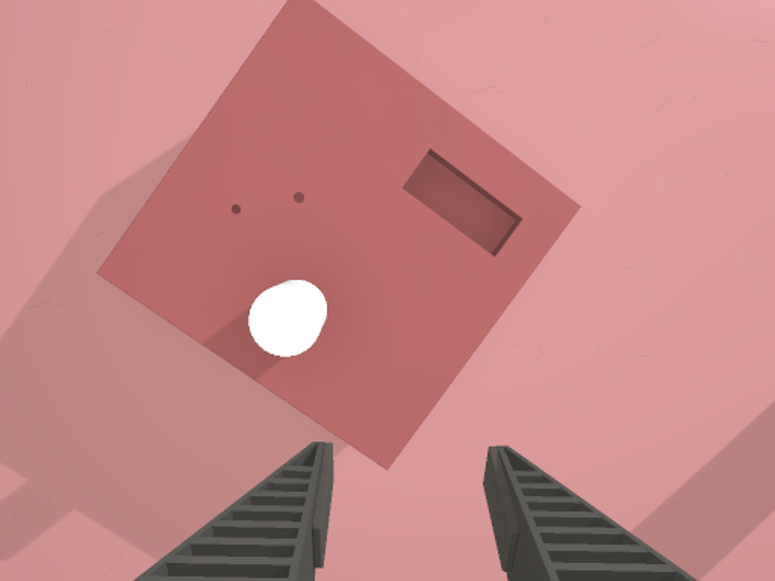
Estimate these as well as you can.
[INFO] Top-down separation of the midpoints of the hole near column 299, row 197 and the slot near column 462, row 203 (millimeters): 78 mm
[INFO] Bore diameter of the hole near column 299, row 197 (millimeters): 5 mm
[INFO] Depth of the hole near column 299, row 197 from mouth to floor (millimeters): 3 mm
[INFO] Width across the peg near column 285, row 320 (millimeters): 29 mm
